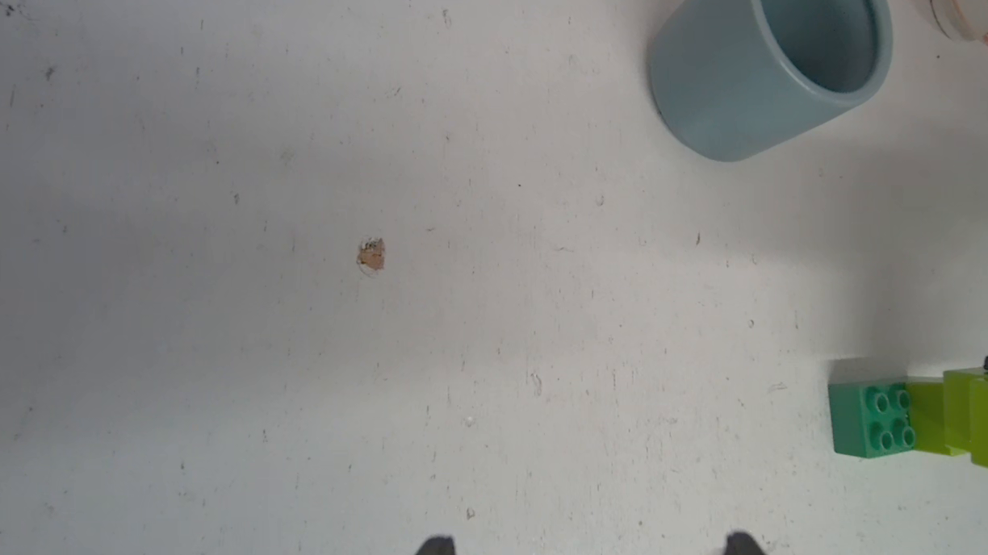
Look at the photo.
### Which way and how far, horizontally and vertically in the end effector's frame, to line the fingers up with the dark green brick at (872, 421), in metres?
0.150 m to the right, 0.103 m down

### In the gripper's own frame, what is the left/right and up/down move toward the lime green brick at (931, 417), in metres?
0.179 m to the right, 0.102 m down

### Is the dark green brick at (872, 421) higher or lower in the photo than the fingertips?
higher

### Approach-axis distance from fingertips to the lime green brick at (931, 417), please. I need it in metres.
0.138 m

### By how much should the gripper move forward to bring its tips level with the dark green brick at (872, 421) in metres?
0.136 m

